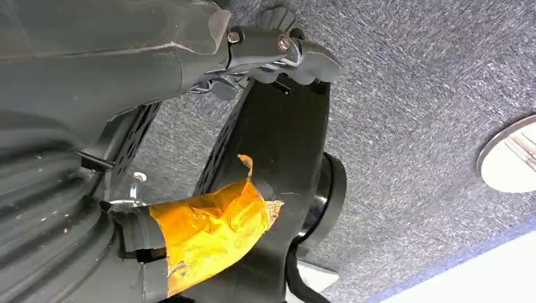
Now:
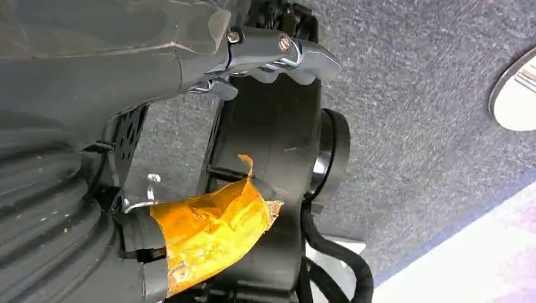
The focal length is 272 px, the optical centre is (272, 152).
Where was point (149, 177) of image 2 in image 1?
[135, 174]
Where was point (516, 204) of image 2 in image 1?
[489, 261]
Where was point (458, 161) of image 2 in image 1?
[441, 210]
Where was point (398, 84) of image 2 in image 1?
[395, 128]
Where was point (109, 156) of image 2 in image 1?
[106, 174]
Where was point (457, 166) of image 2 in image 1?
[439, 215]
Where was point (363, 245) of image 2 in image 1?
[336, 276]
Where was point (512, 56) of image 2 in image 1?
[505, 121]
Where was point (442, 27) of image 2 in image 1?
[445, 83]
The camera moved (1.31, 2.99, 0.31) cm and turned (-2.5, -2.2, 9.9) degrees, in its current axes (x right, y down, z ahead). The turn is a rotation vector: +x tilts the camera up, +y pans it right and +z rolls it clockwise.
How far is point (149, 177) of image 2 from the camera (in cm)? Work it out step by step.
Match in image 1: (135, 174)
Lens distortion: small
Corrected for the turn = (135, 174) rotated by (2.5, 2.2, -9.9) degrees = (153, 184)
Disparity in y = 184 - 177 = 7 px, too small to triangulate
Depth by eye ~ 109.1 cm
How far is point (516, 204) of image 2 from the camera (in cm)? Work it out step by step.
Match in image 1: (489, 261)
Lens distortion: small
Corrected for the turn = (489, 261) rotated by (2.5, 2.2, -9.9) degrees = (518, 211)
Disparity in y = 211 - 204 = 7 px, too small to triangulate
Depth by eye ~ 126.5 cm
